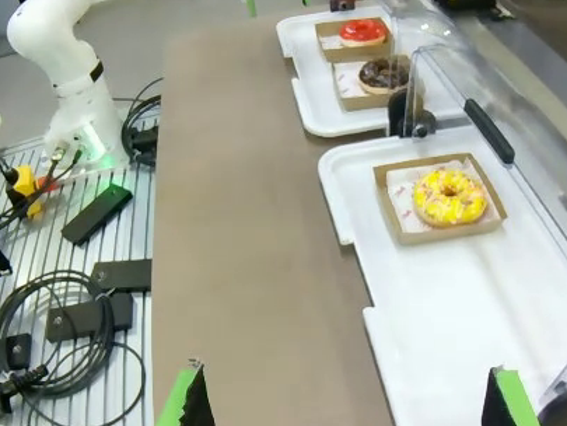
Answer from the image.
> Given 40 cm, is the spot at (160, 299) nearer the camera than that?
no
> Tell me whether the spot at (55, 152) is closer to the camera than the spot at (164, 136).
no
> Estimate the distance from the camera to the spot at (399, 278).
56.9 cm
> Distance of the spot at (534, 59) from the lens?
253.9 cm
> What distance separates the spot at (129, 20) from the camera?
356.5 cm
